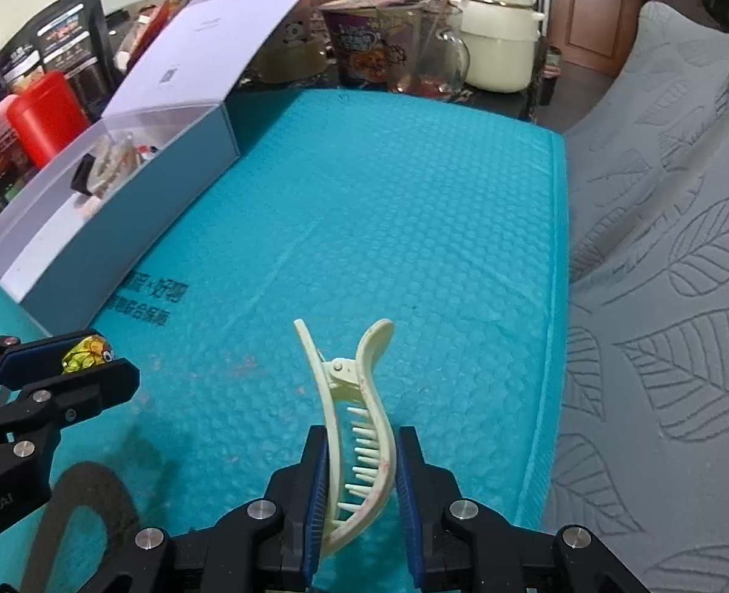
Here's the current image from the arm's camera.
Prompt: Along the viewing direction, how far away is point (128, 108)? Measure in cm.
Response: About 31.4 centimetres

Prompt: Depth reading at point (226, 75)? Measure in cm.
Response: About 27.5 centimetres

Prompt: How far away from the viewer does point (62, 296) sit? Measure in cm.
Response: About 18.7 centimetres

